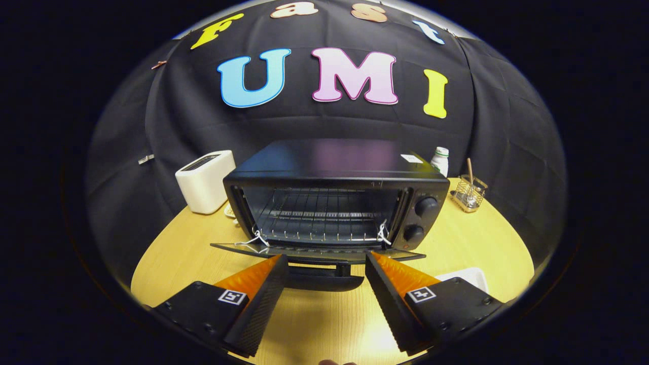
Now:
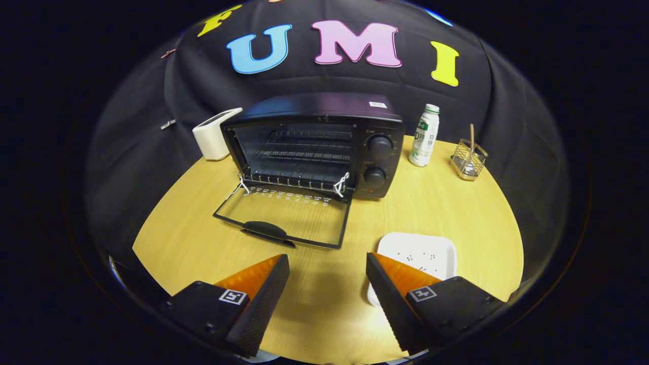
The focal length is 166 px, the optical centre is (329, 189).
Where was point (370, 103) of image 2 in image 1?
[404, 157]
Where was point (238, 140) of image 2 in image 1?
[247, 201]
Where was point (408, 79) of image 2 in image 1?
[403, 116]
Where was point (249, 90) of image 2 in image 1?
[237, 128]
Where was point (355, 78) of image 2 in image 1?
[352, 118]
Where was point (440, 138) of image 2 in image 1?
hidden
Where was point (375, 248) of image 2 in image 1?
hidden
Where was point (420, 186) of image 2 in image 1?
[437, 229]
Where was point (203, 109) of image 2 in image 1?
[185, 146]
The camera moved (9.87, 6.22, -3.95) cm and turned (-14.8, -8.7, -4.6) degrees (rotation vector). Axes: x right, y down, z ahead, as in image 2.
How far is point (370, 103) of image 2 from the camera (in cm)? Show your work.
Match in image 1: (404, 157)
Lens distortion: too large to triangulate
Estimated depth ≈ 26.5 cm
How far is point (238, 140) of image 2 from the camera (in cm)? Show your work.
Match in image 1: (247, 201)
Lens distortion: too large to triangulate
Estimated depth ≈ 29.8 cm
